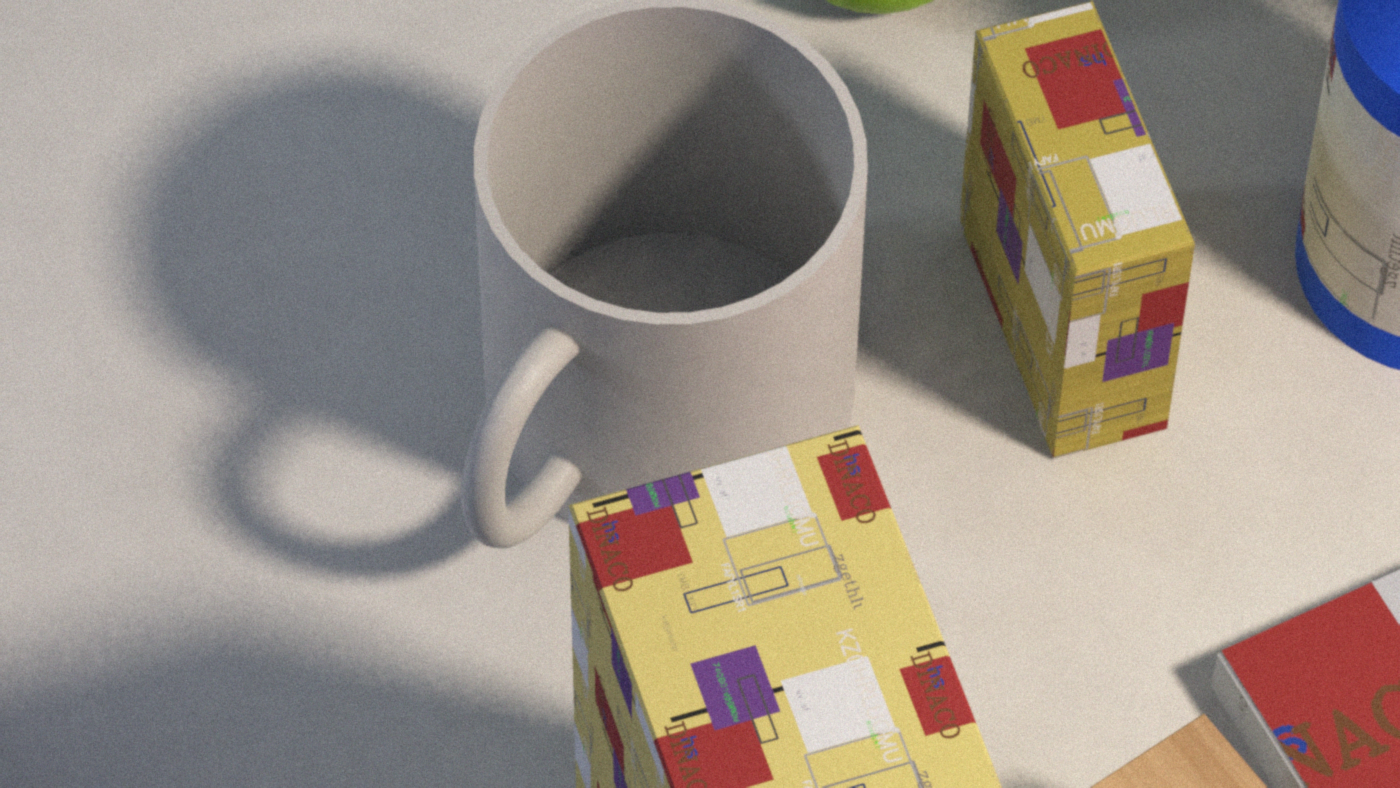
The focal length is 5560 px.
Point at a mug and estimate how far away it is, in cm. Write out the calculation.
Position in the image: (659, 218)
Opposite edges: (479, 269), (860, 284)
Size in pixels = √((860 − 479)² + (284 − 269)²) = 381 px
Actual size ≈ 8.8 cm
Distance = focal length × actual size / size in pixels = 5560 × 8.8 / 381 = 128.4 cm
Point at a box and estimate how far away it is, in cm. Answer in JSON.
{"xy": [1074, 229], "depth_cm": 127.3}
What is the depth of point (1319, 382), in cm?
135.1
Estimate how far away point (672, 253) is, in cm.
136.4
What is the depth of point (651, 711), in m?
1.112
